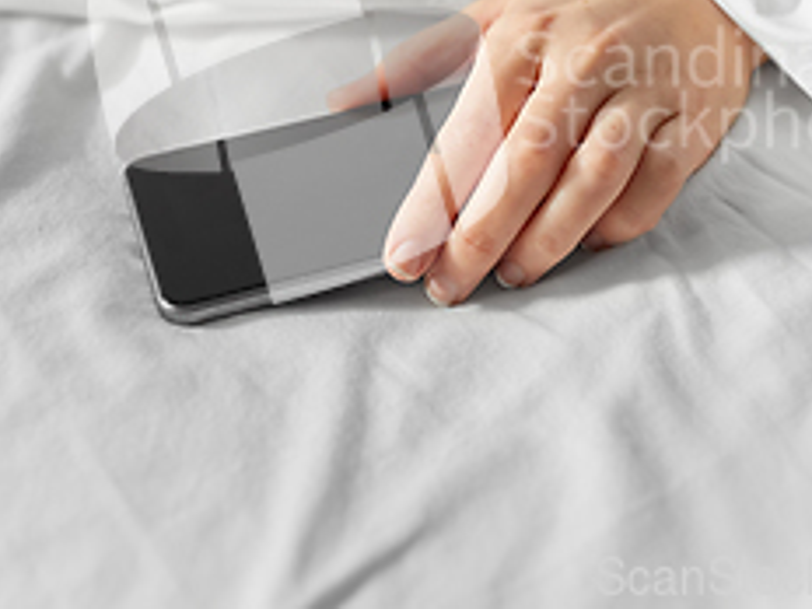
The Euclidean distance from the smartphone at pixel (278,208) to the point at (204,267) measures three centimetres.
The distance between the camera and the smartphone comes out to fifty-seven centimetres.
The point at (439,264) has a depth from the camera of fifty-five centimetres.
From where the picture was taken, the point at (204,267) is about fifty-five centimetres away.
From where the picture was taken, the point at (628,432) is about fifty-one centimetres away.
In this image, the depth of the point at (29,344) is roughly fifty-three centimetres.
